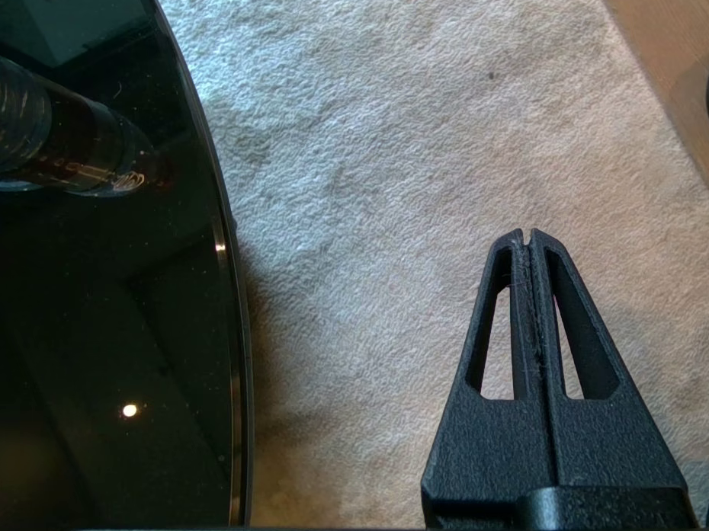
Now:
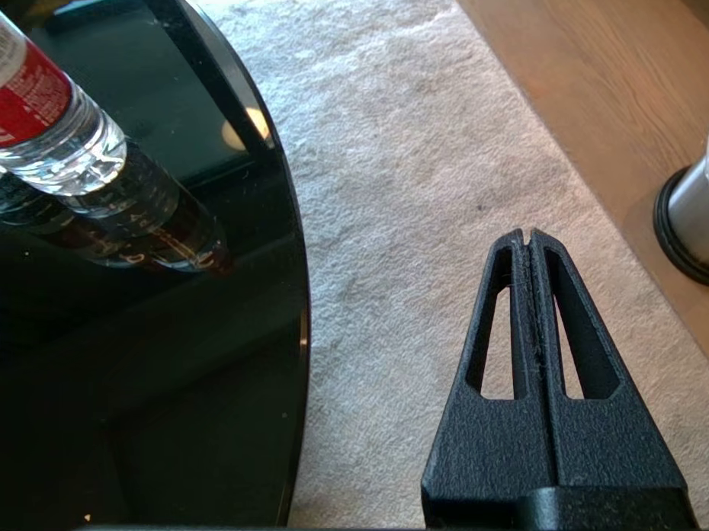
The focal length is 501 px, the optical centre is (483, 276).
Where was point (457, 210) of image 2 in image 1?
[462, 79]
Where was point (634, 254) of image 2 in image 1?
[678, 137]
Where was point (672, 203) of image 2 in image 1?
out of view
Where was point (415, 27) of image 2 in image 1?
out of view
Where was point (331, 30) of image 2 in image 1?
out of view
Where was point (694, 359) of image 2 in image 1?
out of view
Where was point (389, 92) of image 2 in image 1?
out of view
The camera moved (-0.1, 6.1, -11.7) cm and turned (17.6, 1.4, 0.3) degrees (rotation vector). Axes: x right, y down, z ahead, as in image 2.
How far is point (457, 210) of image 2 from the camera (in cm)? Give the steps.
In image 1: (462, 79)
Lens distortion: small
Without the rotation = (462, 79) rotated by (-17.6, -1.4, -0.3) degrees = (451, 242)
Disparity in y = 242 - 210 = 32 px
Pixels from centre = 242 - 276 = -34 px
Depth = (focal length * move down - pixels from centre * move ahead) / disparity = (501 * 6.1 - (-34) * (-11.7)) / 32 = (3056.1 - 397.8) / 32 = 2658.3 / 32 = 83.1 cm
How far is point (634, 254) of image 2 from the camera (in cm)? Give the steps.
In image 1: (678, 137)
Lens distortion: small
Without the rotation = (678, 137) rotated by (-17.6, -1.4, -0.3) degrees = (657, 294)
Disparity in y = 294 - 254 = 40 px
Pixels from centre = 294 - 276 = 18 px
Depth = (focal length * move down - pixels from centre * move ahead) / disparity = (501 * 6.1 - 18 * (-11.7)) / 40 = (3056.1 - (-210.6)) / 40 = 3266.7 / 40 = 81.7 cm
